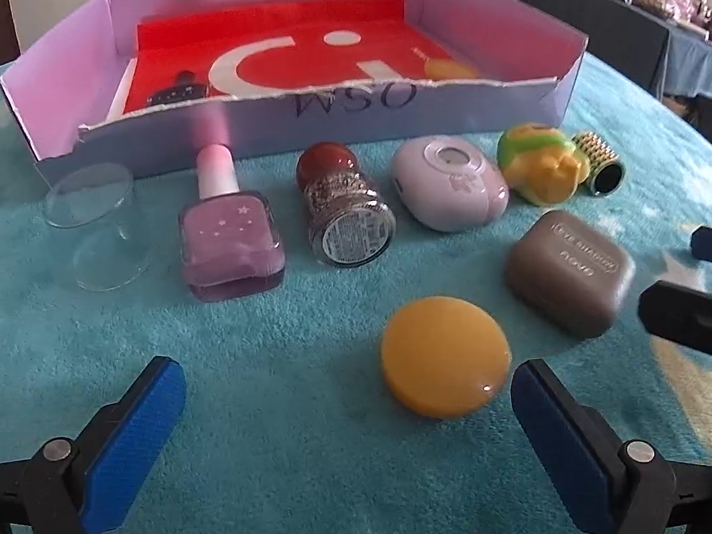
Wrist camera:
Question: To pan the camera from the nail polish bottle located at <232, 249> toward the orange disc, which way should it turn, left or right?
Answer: Right

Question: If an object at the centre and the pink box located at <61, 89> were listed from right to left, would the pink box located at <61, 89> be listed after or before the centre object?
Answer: After

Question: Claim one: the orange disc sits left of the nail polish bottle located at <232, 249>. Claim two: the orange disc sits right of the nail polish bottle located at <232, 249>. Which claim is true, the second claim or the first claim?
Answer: The second claim

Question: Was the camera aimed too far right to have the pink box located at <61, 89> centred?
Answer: Yes

